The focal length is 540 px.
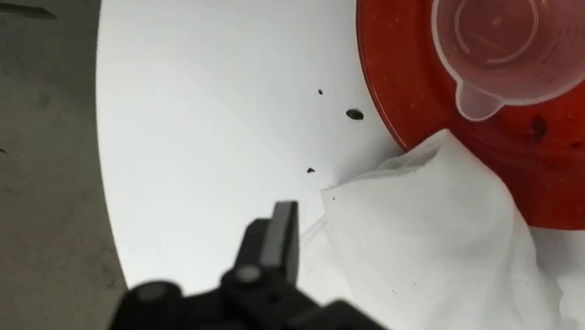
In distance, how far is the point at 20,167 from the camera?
134.1cm

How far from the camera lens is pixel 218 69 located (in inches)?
15.03

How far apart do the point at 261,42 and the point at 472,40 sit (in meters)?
0.141

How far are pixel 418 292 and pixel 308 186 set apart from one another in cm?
10.6

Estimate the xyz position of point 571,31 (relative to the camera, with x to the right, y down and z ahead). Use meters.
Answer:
(0.154, -0.074, 0.282)

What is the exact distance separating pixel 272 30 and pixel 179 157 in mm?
116

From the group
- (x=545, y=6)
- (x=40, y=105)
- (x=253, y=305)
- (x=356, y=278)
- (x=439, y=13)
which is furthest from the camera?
(x=40, y=105)

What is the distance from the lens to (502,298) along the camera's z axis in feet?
1.009

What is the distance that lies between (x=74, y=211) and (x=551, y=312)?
4.021ft

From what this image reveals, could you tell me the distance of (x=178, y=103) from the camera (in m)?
0.393

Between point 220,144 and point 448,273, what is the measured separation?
0.182 meters

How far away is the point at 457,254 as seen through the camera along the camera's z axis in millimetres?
314

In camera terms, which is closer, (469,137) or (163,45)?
(469,137)

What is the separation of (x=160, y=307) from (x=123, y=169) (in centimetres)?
32.4

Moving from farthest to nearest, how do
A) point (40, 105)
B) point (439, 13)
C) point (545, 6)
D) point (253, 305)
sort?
point (40, 105)
point (545, 6)
point (439, 13)
point (253, 305)

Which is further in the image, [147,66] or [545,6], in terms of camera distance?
[147,66]

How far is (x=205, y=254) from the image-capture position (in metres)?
0.413

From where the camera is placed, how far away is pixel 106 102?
1.332ft

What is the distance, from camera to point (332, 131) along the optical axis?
37.3cm

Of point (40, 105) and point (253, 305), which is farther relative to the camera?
point (40, 105)

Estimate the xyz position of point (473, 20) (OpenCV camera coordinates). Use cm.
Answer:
(11.3, -9.0, 32.5)

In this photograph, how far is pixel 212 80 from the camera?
0.384 metres

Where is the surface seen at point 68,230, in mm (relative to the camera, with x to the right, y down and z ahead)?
(-534, 156, 1347)
